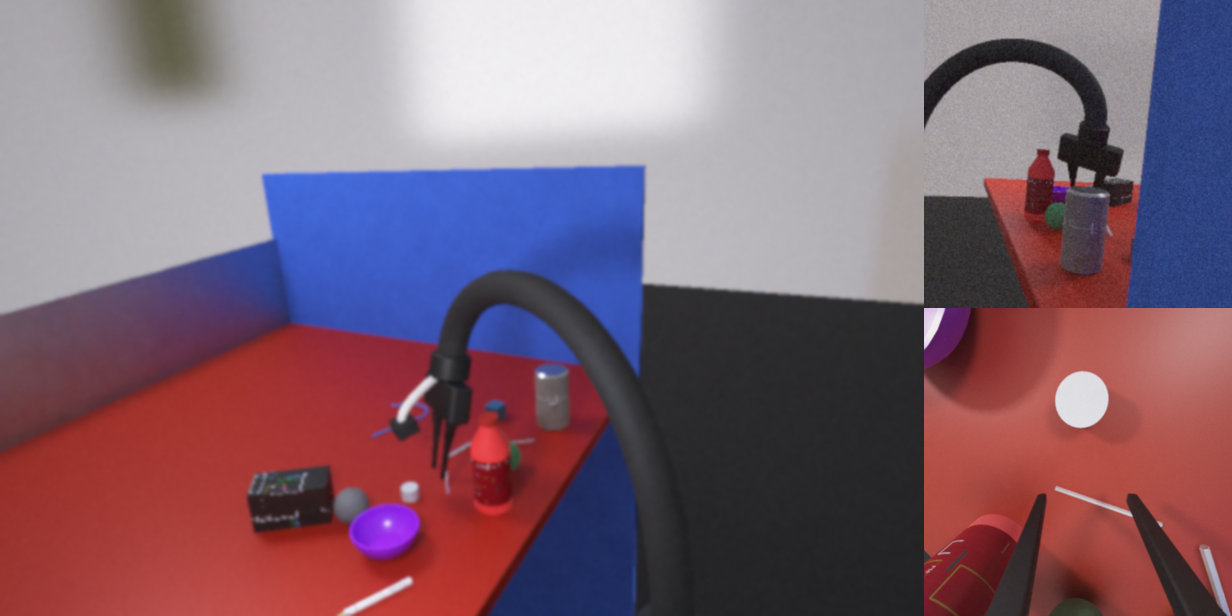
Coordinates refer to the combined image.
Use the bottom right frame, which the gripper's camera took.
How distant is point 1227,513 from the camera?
0.119 meters

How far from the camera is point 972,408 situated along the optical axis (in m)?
0.120

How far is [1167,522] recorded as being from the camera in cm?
12.6

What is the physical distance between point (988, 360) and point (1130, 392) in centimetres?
9.8

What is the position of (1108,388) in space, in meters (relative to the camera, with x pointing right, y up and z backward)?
(0.019, 0.047, -0.107)

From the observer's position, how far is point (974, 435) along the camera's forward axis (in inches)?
4.93

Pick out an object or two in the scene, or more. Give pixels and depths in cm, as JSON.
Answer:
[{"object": "cap", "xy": [1081, 399], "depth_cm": 9.1}]

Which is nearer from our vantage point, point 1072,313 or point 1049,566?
point 1072,313

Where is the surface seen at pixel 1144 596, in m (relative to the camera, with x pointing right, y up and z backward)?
(0.055, -0.113, -0.145)

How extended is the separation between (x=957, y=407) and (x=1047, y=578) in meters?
0.167

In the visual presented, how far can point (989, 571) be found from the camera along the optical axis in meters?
0.099

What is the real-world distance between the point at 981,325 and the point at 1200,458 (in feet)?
0.547

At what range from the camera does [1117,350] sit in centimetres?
10.1

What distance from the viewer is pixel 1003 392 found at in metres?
0.114

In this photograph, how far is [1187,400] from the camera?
105 mm

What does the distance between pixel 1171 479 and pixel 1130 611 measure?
0.417 feet

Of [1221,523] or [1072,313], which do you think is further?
[1221,523]
